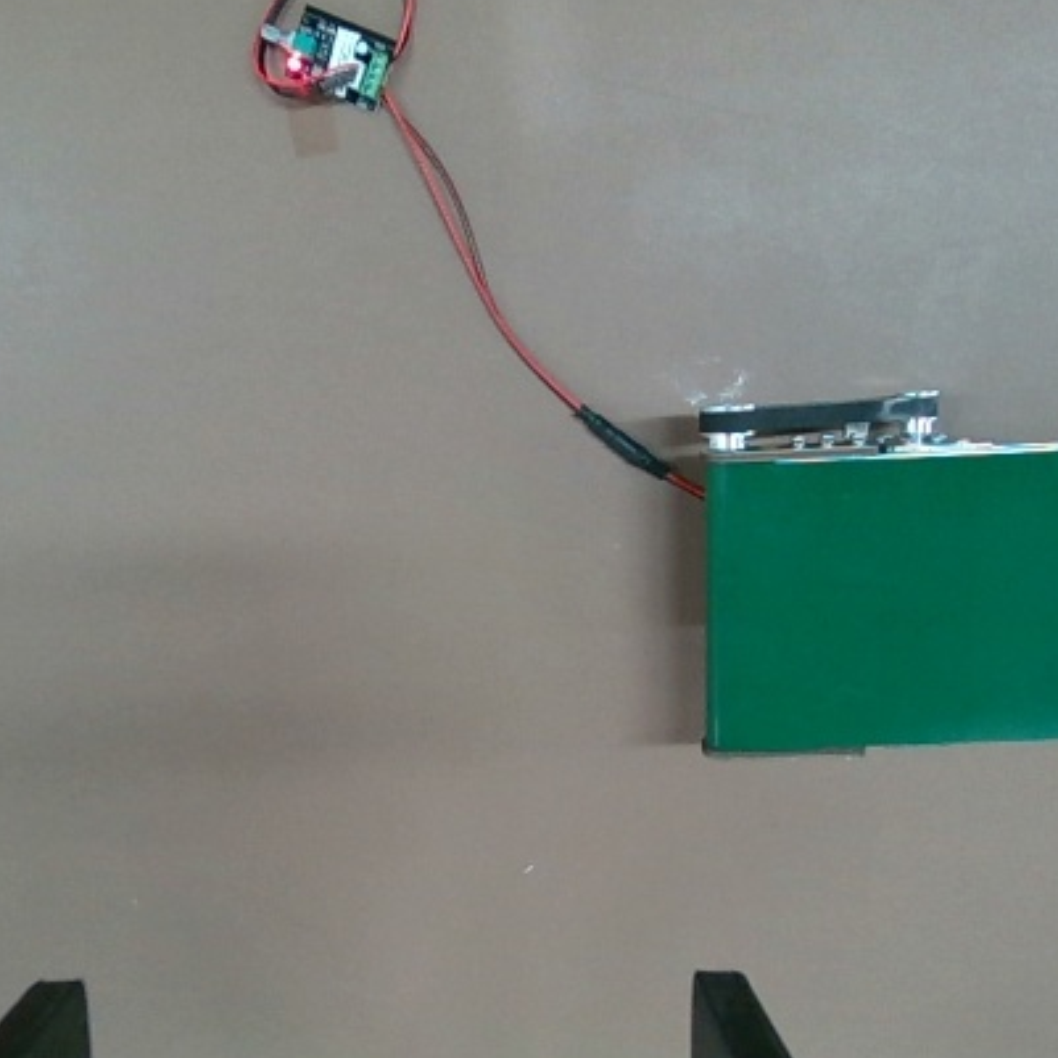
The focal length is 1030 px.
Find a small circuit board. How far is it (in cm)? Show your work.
Position in the image: (344, 54)
Endpoints: (292, 39), (385, 77)
Size in pixels = sqrt((385 - 292)^2 + (77 - 39)^2) = 100 px
Real size: about 4.9 cm
Depth = focal length * real size / size in pixels = 1030 * 4.9 / 100 = 50.5 cm
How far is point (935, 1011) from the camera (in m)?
0.639
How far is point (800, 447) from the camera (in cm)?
49.7
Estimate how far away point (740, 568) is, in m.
0.505
